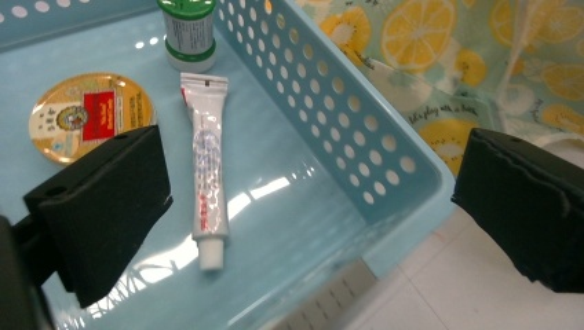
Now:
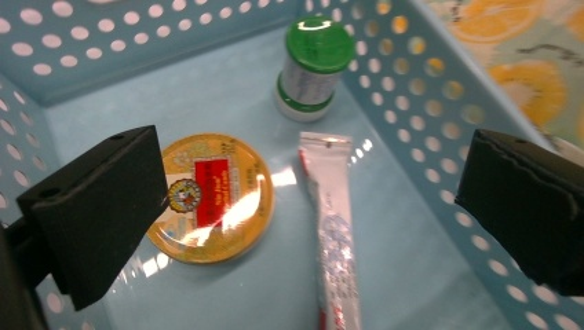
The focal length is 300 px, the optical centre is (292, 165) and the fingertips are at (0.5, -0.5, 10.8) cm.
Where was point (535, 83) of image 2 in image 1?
[352, 21]
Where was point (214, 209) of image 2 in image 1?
[99, 127]
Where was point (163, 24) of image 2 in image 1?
out of view
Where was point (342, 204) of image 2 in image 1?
[215, 124]
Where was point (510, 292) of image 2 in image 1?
[352, 181]
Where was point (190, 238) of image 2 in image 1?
[76, 149]
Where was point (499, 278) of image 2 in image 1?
[344, 173]
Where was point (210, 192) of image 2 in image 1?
[96, 115]
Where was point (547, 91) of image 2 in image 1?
[359, 26]
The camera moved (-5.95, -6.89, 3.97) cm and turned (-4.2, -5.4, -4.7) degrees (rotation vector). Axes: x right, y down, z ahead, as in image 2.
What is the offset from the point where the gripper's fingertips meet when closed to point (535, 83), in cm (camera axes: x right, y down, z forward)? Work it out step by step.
In image 1: (352, 21)
Lens distortion: small
Corrected for the turn = (352, 21) rotated by (4.2, 5.4, 4.7) degrees = (399, -4)
Parallax in x = 399 - 535 = -136 px
Pixels from centre = 399 - 292 = 107 px
Depth = (focal length * move right - pixels from centre * move ahead) / parallax = (300 * (-5.95) - 107 * 3.97) / (-136) = (-1785 - 424.79) / (-136) = -2209.79 / (-136) = 16.2 cm
Right of the camera: about 13.3 cm
Down from the camera: about -4.5 cm
Offset = (right, down, depth) - fingertips = (13.3, -4.5, 16.2) - (0.5, -0.5, 10.8) = (12.8, -4.0, 5.4) cm
Between the fingers? no
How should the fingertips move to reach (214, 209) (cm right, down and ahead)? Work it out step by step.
In image 1: (99, 127)
Lens distortion: small
Corrected for the turn = (99, 127) rotated by (4.2, 5.4, 4.7) degrees = (139, 93)
Parallax in y = 93 - 209 = -116 px
Pixels from centre = 93 - 165 = -72 px
Depth = (focal length * move down - pixels from centre * move ahead) / parallax = (300 * (-6.89) - (-72) * 3.97) / (-116) = (-2067 - (-285.84)) / (-116) = -1781.16 / (-116) = 15.4 cm
Right of the camera = (x - centre x) * depth / focal length = (214 - 292) * 15.4 / 300 = -4.0 cm
Down from the camera = (y - centre y) * depth / focal length = (209 - 165) * 15.4 / 300 = 2.3 cm
Offset = (right, down, depth) - fingertips = (-4.0, 2.3, 15.4) - (0.5, -0.5, 10.8) = (-4.5, 2.8, 4.6) cm
Between the fingers? no
